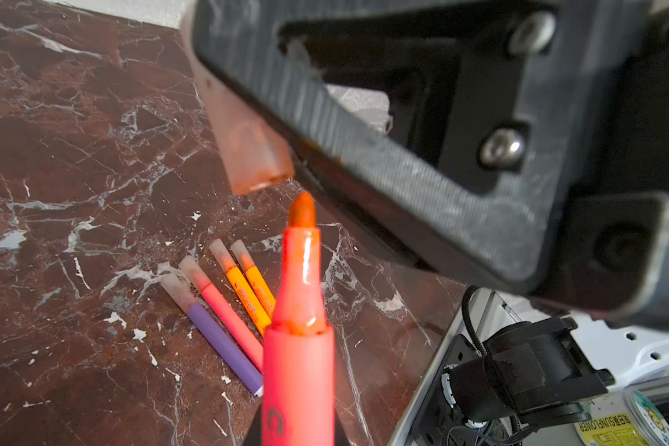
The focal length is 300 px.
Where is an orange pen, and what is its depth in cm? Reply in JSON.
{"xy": [301, 443], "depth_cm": 5.5}
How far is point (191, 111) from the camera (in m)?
0.45
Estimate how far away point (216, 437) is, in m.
0.23
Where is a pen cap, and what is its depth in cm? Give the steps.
Position in the image: (170, 283)
Edges: (164, 274), (191, 306)
Size in pixels = √((191 − 164)² + (306 − 274)²) = 42 px
Real size ≈ 3.9 cm
Distance from the camera = focal length × real size / size in pixels = 300 × 3.9 / 42 = 27.9 cm
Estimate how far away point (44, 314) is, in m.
0.22
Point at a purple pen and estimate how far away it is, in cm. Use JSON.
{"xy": [208, 326], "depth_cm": 26.7}
